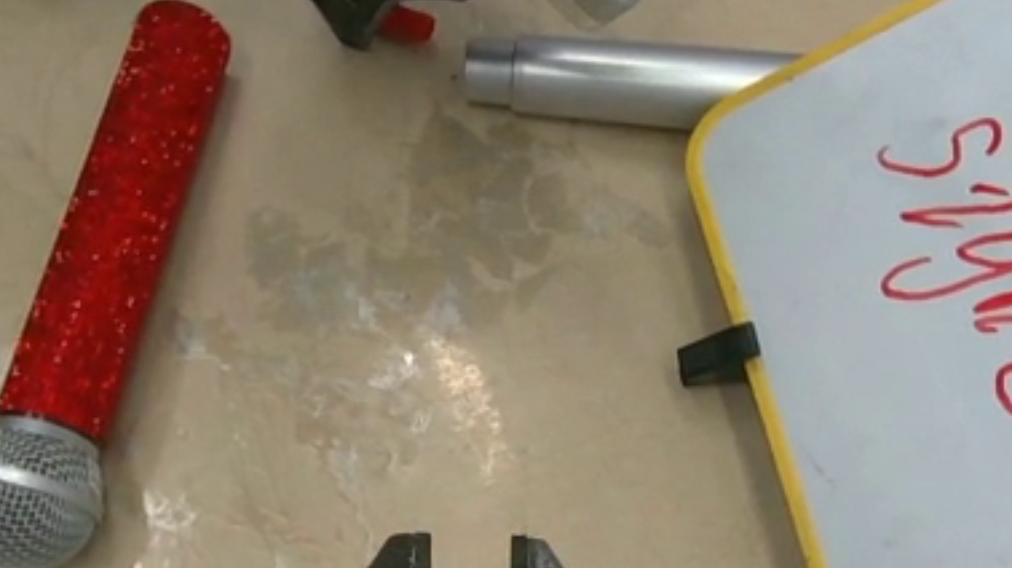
The writing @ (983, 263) stays where it is. Does the silver pen-like tube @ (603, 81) need to be moved left or right to reach it?

right

As the frame is displayed, does the silver pen-like tube sit down or up from the writing?

up

With the gripper camera view in mind, would the silver pen-like tube be wider than 1.4 centimeters?

yep

